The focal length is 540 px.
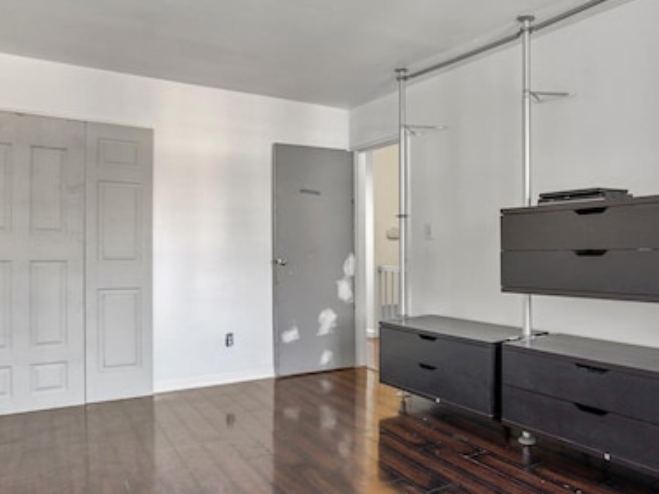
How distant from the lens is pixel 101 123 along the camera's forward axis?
4.14m

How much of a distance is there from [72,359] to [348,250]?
2.29 metres

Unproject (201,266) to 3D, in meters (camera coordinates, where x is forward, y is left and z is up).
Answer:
(4.45, 0.99, -0.16)

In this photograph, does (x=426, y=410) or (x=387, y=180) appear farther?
(x=387, y=180)

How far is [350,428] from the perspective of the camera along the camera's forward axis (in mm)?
3231

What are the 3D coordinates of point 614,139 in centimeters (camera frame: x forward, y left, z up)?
(265, -149, 56)

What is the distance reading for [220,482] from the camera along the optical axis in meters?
2.56

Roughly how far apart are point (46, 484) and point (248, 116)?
3001 millimetres

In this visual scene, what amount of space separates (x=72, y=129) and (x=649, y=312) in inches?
152

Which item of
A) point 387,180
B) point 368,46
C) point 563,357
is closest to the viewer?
point 563,357

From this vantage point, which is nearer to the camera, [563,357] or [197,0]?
[563,357]

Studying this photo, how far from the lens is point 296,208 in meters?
4.74

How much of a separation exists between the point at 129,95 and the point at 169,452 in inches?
103

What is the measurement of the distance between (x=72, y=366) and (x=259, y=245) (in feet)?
5.24

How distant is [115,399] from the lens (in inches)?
161

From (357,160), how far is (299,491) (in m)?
3.22

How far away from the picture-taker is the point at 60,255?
4.00 metres

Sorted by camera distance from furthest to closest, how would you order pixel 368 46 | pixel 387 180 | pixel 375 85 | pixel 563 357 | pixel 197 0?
pixel 387 180 → pixel 375 85 → pixel 368 46 → pixel 197 0 → pixel 563 357

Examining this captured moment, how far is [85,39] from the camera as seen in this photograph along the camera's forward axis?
11.6 ft

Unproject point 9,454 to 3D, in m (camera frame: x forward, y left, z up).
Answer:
(3.10, 1.67, -1.11)

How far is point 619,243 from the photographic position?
2.24 metres

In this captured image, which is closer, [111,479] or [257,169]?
[111,479]

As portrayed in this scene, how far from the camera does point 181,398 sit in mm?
4092
